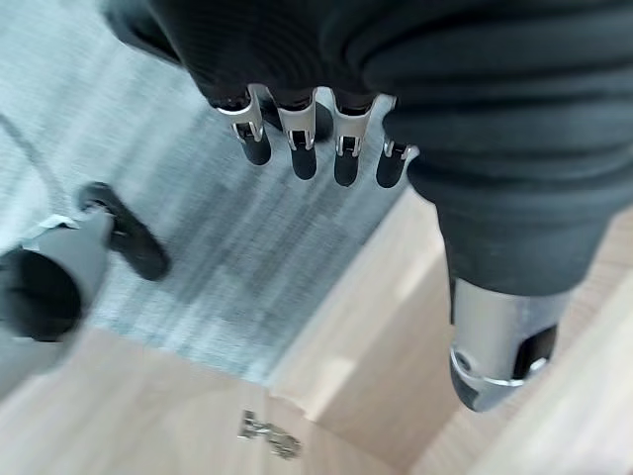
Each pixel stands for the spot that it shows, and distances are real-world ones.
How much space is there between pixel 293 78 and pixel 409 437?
649 millimetres

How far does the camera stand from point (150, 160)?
0.53 meters

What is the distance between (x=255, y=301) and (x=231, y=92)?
0.50 metres

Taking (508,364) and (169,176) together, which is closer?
(508,364)

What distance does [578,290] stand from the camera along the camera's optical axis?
1.753 ft

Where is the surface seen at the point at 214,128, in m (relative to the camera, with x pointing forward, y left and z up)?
(0.527, 0.186, 0.217)

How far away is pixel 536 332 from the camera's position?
6.1cm

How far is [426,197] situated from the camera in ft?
0.20

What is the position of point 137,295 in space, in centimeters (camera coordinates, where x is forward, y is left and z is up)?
(57.2, 34.3, -7.4)

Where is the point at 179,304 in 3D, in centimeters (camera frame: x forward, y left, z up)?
(58.1, 27.0, -9.2)

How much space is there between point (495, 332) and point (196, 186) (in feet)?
1.85

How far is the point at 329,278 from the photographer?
58.6 cm

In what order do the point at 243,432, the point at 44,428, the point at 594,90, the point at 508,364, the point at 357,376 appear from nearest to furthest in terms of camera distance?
the point at 594,90, the point at 508,364, the point at 44,428, the point at 243,432, the point at 357,376

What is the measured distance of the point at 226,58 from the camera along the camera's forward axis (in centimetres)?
6.9

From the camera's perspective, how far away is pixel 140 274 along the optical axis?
1.801 feet

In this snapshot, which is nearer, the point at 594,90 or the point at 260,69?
the point at 594,90

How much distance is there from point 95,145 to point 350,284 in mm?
495

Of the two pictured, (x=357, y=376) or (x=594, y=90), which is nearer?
(x=594, y=90)

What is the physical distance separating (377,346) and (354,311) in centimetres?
7.6

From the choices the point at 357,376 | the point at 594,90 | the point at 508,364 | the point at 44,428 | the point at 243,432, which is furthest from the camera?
the point at 357,376

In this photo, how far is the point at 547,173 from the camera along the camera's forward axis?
0.145 feet

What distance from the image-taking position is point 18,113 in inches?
19.87

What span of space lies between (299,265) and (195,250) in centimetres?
19.2
